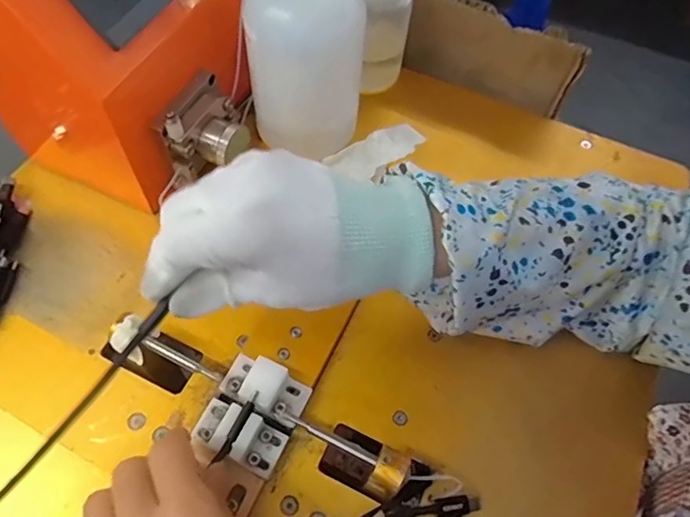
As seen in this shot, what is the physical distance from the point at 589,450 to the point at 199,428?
23.3cm

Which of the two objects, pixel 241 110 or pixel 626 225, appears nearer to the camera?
pixel 626 225

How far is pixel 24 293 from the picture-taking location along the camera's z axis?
345 millimetres

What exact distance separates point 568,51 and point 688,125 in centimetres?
119.7

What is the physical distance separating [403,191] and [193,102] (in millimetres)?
190

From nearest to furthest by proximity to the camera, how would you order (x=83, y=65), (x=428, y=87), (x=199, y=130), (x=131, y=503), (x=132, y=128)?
(x=131, y=503), (x=83, y=65), (x=132, y=128), (x=199, y=130), (x=428, y=87)

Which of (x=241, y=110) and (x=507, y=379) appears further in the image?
(x=241, y=110)

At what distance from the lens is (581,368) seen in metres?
0.339

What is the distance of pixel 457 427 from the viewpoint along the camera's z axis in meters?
0.318

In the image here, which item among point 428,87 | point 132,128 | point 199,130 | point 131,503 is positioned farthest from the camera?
point 428,87

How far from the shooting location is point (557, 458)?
1.038 feet

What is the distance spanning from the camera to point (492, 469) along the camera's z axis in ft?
1.008

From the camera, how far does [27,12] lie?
0.258 meters

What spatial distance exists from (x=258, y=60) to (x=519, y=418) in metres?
0.285

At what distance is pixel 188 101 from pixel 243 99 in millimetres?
44

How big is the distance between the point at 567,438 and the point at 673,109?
1.357 metres

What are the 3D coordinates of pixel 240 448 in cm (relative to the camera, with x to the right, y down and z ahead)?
(-5.6, 10.1, 27.3)

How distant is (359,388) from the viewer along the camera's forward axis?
1.067 ft

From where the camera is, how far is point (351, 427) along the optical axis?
31.3 cm

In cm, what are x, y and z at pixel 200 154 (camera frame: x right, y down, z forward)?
(-10.3, -7.4, 36.5)

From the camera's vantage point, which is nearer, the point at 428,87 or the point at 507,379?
the point at 507,379

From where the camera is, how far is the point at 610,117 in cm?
141.2

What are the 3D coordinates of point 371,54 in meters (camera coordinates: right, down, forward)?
(0.022, -0.175, 0.444)
